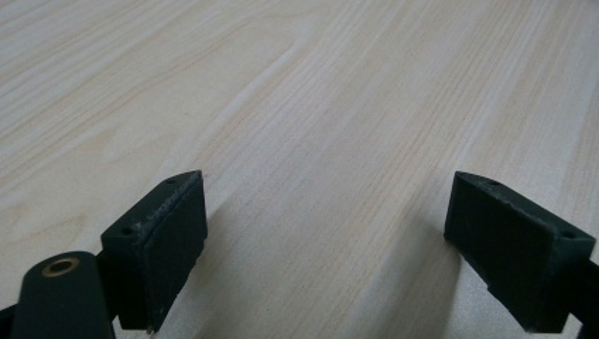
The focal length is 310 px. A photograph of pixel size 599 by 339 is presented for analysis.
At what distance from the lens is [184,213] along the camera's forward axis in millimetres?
76

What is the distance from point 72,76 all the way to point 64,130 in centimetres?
3.0

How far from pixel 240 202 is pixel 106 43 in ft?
0.357

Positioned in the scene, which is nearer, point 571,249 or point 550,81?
point 571,249

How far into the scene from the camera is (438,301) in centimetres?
9.3

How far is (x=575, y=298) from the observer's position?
0.202ft

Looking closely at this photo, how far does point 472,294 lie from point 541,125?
0.079m

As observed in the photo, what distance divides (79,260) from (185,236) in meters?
0.022

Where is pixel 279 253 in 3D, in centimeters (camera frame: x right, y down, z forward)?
(-0.6, 2.7, 9.9)

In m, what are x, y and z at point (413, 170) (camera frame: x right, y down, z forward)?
(0.043, 0.000, 0.113)

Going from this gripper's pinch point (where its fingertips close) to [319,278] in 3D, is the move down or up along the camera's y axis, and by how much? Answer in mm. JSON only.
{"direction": "down", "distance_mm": 28}

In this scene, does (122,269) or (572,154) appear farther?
(572,154)

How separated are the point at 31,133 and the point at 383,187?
0.139 metres

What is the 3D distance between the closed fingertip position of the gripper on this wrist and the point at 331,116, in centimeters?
3.1

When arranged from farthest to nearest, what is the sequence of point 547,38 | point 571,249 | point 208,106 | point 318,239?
1. point 547,38
2. point 208,106
3. point 318,239
4. point 571,249

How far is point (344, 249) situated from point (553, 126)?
102 millimetres

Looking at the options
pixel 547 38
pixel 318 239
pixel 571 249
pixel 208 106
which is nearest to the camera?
pixel 571 249

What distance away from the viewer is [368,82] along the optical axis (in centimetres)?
13.4

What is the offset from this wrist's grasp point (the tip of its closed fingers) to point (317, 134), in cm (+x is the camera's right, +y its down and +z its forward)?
(-0.3, -2.0, 0.8)

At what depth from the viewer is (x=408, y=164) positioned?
4.52 inches

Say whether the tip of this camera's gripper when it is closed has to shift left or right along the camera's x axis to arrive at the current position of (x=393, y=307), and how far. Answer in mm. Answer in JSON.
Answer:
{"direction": "right", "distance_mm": 18}

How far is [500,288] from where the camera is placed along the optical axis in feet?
0.235

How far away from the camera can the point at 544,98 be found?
0.429ft

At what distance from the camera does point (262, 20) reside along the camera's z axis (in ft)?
0.504

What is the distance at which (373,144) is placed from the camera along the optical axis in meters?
0.119

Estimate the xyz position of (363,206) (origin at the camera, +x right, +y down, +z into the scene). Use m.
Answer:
(0.023, 0.013, 0.107)
